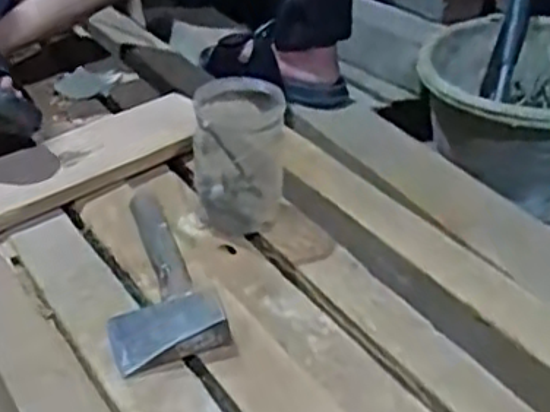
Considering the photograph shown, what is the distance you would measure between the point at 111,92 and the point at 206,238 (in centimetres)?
43.6

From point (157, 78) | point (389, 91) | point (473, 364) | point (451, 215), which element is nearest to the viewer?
point (473, 364)

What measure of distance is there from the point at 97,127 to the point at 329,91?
0.406 metres

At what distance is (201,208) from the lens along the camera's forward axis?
0.934 meters

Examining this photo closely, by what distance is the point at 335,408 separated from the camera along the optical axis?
0.699m

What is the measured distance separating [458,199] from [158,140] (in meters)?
0.386

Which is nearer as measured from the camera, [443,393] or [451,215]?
[443,393]

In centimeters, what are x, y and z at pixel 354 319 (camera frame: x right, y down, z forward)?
(7.8, 11.3, 82.5)

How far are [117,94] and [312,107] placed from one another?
0.999 ft

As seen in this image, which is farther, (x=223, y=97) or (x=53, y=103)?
(x=53, y=103)

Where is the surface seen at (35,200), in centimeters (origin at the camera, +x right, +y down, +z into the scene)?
(-27.2, -0.6, 90.4)

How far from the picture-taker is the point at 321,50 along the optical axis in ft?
4.109

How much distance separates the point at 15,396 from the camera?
683mm

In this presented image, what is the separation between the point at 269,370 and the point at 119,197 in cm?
33.5

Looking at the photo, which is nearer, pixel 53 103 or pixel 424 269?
pixel 424 269

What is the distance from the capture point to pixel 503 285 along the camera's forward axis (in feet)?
2.851

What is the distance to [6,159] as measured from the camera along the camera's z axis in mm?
996

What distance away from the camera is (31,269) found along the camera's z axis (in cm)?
84.3

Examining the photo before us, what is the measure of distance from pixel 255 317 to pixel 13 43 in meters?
0.532

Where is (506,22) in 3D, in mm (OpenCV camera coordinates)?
(328, -263, 1213)

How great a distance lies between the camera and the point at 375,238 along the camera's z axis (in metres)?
0.881

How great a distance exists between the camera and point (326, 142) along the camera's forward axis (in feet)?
3.934

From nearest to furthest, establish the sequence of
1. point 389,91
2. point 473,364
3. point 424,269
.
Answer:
point 473,364, point 424,269, point 389,91
